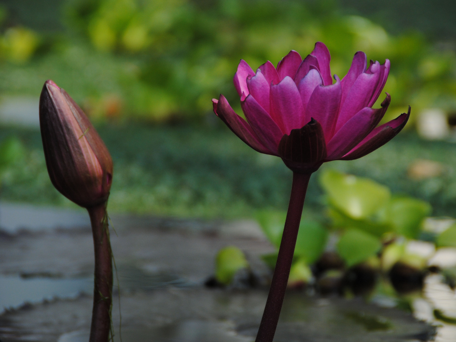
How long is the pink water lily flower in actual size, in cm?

11.5

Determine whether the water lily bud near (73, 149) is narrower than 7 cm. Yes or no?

yes

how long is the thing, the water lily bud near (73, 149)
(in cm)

8.1

